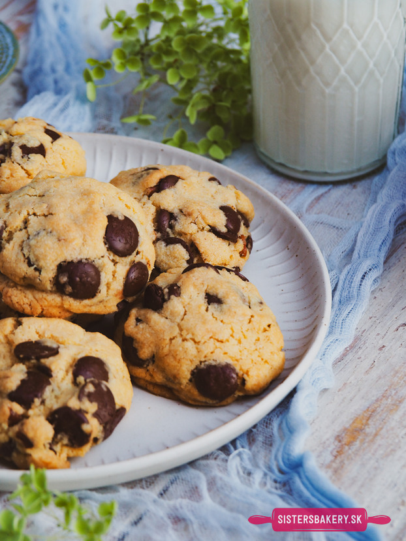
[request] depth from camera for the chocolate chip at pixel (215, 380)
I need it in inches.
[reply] 14.4 inches
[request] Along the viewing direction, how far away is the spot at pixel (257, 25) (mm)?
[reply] 494 millimeters
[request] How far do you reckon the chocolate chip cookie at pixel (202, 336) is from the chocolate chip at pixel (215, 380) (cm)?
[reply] 2.0 centimeters
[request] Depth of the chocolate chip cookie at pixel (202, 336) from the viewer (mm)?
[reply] 373 millimeters
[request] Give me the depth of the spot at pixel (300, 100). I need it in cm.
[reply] 50.1 centimeters
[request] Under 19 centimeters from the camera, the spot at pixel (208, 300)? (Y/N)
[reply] N
